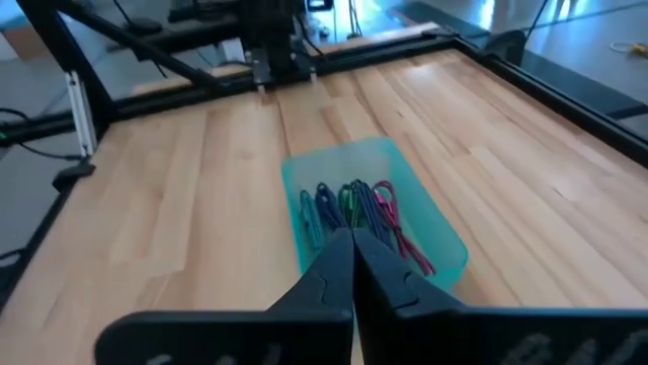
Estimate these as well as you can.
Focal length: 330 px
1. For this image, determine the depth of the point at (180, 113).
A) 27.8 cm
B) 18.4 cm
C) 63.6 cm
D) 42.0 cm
C
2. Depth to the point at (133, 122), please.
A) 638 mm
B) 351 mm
A
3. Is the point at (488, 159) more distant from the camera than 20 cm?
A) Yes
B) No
A
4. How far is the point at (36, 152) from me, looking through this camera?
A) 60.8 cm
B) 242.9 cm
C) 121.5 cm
A
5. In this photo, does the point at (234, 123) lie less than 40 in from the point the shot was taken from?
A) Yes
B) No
A
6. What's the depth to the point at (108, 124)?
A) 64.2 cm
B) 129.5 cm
A
